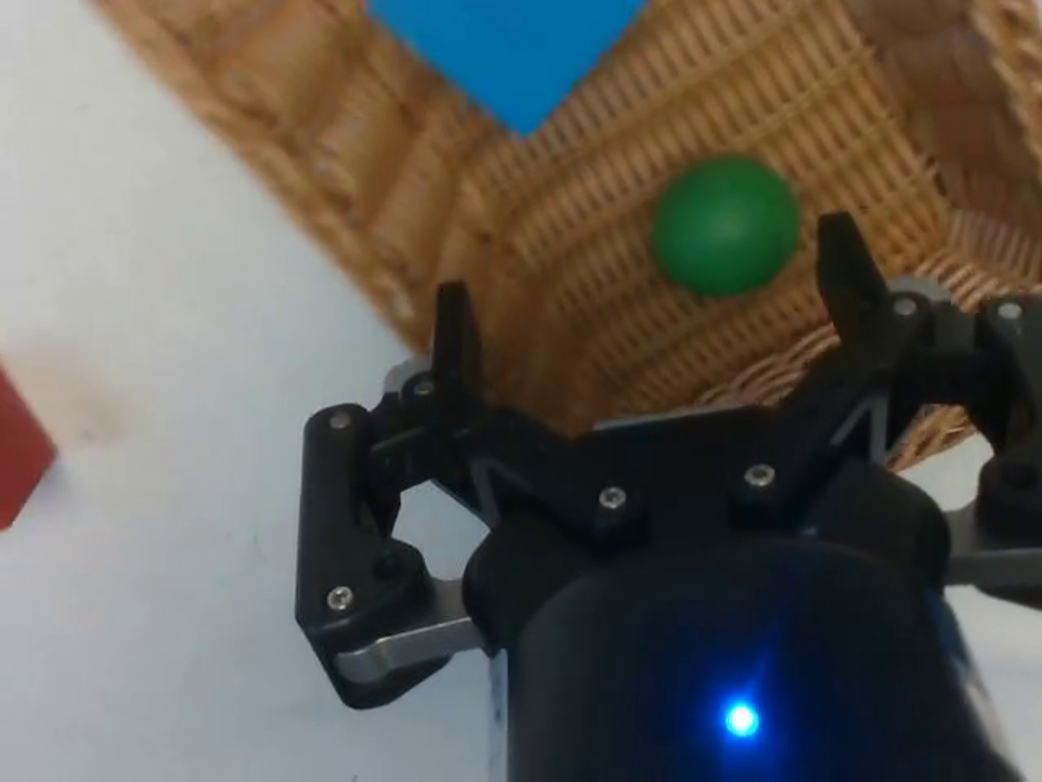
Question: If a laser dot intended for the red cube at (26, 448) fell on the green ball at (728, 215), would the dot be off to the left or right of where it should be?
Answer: Right

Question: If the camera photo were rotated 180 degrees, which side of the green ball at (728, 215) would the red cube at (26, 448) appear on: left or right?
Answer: Right

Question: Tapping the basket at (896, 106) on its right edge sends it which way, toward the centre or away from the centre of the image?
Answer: Toward the centre

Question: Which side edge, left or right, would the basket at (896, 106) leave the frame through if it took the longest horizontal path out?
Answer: Left

